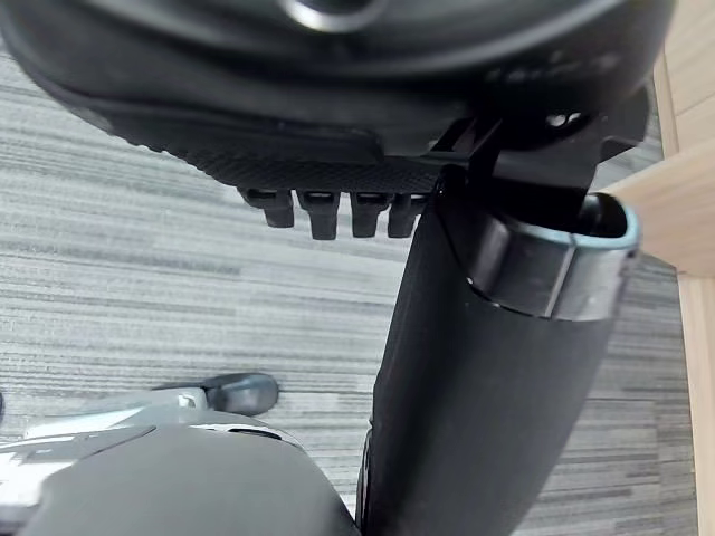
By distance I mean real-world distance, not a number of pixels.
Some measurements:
How far is the spot at pixel 231,328 from the spot at pixel 293,270?
14.2 cm
is the spot at pixel 671,371 closer than 40 cm to the camera
Return a boolean.
false
Are the camera and the spot at pixel 293,270 separated by more than 30 cm? Return a boolean.
true
Who's farther from the camera here, the spot at pixel 564,401 or the spot at pixel 231,328?
the spot at pixel 231,328
So how far is the spot at pixel 671,371 from the spot at pixel 284,352?
94.1 cm
How far is it from the spot at pixel 564,401 over to the spot at pixel 21,403?
68.9 cm
